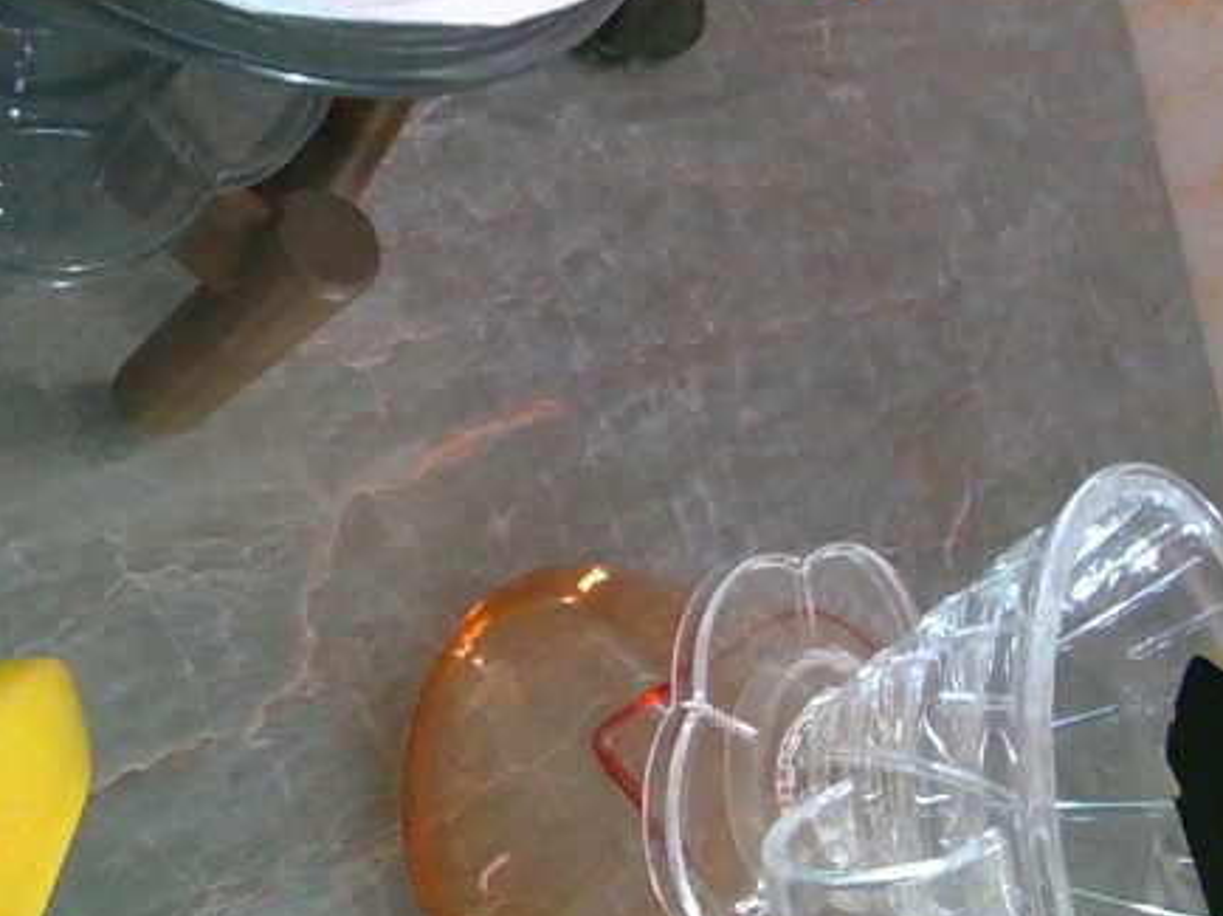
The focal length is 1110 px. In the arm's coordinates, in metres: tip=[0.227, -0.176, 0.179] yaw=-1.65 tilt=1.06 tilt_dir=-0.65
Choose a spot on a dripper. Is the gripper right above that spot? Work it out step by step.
Dripper: at (990, 753)
Where the gripper would land: (10, 724)
Gap right in the image ≈ 0.083 m
Gap up in the image ≈ -0.004 m
Image right, in the arm's axes = (cos(yaw), sin(yaw)) = (cos(-1.65), sin(-1.65)) = (-0.079, -0.997)
Image up, in the arm's axes = (-sin(yaw), cos(yaw)) = (0.997, -0.079)
Move = gap right · image right + gap up · image up = 0.083 · (-0.079, -0.997) + (-0.004) · (0.997, -0.079) = (-0.011, -0.082) m
Goal = tip + move = (0.227, -0.176) + (-0.011, -0.082) = (0.216, -0.258) m
Distance to move = √((-0.011)² + (-0.082)²) = 0.083 m
Lined up (within 0.02 m)? 0.083 ≥ 0.02, so no
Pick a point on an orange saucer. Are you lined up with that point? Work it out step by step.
Orange saucer: at (505, 787)
Where the gripper would land: (10, 724)
Gap right in the image ≈ 0.116 m
Gap up in the image ≈ -0.014 m
Image right, in the arm's axes = (cos(yaw), sin(yaw)) = (cos(-1.65), sin(-1.65)) = (-0.079, -0.997)
Image up, in the arm's axes = (-sin(yaw), cos(yaw)) = (0.997, -0.079)
Move = gap right · image right + gap up · image up = 0.116 · (-0.079, -0.997) + (-0.014) · (0.997, -0.079) = (-0.023, -0.115) m
Goal = tip + move = (0.227, -0.176) + (-0.023, -0.115) = (0.204, -0.291) m
Distance to move = √((-0.023)² + (-0.115)²) = 0.117 m
Lined up (within 0.02 m)? 0.117 ≥ 0.02, so no
